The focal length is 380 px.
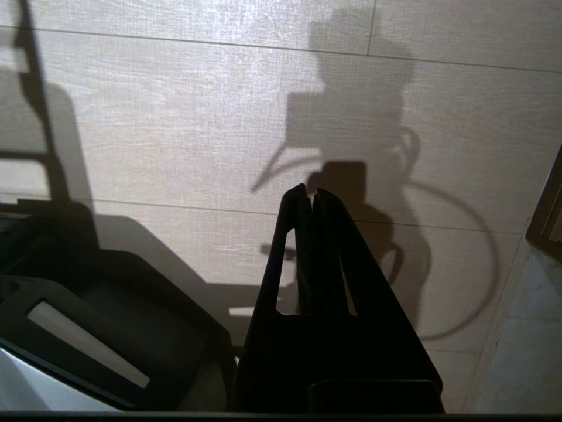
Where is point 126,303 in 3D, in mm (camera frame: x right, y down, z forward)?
(-194, 116, 474)

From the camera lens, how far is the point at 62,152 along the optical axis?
0.468 m

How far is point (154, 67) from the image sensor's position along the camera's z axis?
428 mm

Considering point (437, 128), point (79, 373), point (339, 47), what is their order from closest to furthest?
point (79, 373) < point (339, 47) < point (437, 128)

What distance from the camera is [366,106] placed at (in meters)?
0.438

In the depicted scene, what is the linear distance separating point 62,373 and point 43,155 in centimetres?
29.6

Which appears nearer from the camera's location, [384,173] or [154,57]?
[154,57]

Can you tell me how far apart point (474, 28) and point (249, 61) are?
0.805ft

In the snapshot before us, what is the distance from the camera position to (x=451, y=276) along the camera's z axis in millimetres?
516

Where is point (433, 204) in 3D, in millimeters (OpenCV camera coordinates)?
(193, -8, 479)

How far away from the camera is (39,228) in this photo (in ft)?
1.475

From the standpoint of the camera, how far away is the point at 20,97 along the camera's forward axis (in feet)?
1.456

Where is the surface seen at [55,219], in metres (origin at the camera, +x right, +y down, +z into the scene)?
(-0.298, 0.011, 0.501)

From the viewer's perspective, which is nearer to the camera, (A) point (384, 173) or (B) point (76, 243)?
(A) point (384, 173)

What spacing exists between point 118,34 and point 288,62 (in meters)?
0.190

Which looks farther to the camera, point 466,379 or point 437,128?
point 466,379

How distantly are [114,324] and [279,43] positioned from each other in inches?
13.19

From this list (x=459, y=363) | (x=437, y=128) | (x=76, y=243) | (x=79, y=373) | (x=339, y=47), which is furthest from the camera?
(x=459, y=363)

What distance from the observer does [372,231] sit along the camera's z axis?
494mm

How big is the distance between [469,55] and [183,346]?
0.464m

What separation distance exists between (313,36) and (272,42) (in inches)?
1.77

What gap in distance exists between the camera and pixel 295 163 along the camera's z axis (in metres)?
0.465

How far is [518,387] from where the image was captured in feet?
1.936
